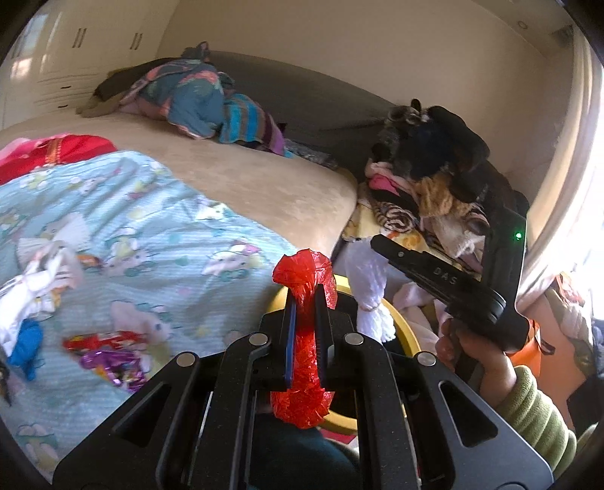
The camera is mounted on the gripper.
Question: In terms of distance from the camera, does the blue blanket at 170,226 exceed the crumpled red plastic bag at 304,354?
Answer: Yes

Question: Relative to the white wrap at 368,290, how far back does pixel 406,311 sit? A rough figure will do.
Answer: 22 inches

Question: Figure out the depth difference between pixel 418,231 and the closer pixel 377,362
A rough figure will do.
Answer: 38 inches

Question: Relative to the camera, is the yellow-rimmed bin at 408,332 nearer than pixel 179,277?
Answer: No

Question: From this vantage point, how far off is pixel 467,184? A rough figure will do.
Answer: 30 inches

